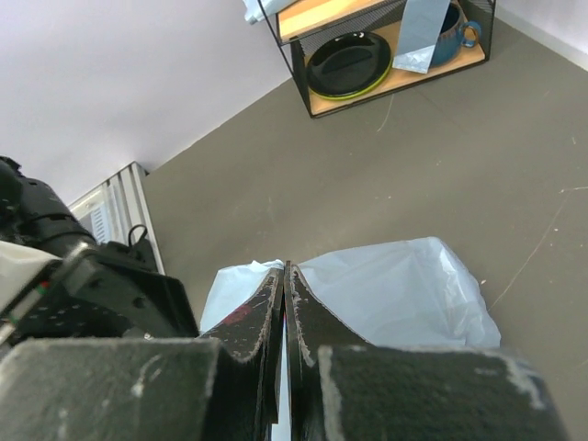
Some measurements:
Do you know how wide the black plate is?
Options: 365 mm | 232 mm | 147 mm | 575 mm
147 mm
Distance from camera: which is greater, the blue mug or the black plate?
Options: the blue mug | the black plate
the black plate
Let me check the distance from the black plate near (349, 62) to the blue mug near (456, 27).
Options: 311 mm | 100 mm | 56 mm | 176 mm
176 mm
